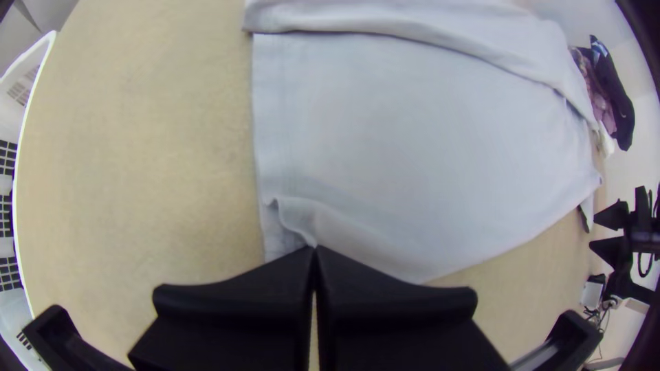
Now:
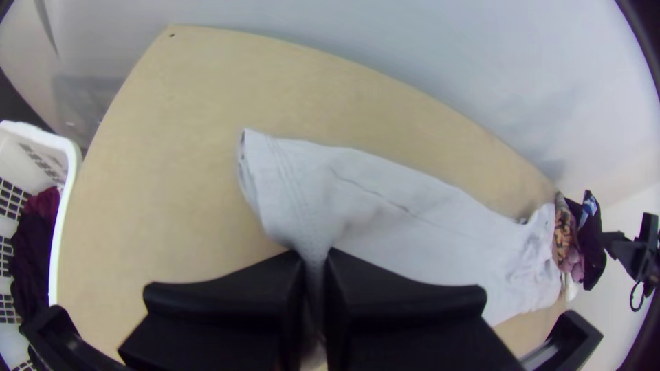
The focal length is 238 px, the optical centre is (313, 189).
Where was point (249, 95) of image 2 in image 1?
out of view
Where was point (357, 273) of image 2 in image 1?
on the gripper
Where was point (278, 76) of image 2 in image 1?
out of view
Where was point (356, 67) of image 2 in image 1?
out of view
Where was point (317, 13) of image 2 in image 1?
out of view
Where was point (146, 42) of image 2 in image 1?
out of view
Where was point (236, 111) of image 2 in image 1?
out of view
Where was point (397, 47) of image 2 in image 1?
out of view
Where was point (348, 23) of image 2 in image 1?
out of view
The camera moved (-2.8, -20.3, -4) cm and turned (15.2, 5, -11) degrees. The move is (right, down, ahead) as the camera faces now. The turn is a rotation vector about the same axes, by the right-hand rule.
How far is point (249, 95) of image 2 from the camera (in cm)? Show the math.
Same point in image 1: out of view, so can't triangulate
Depth: about 24.8 cm
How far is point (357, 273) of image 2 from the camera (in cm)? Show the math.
Same point in image 1: it moves with the camera, so can't triangulate
Depth: about 6.8 cm
